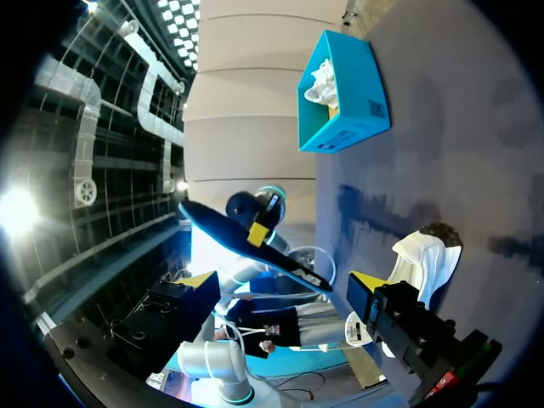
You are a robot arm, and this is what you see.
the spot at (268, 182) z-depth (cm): 190.5
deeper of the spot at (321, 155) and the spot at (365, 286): spot at (321, 155)
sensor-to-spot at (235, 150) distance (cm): 173.3
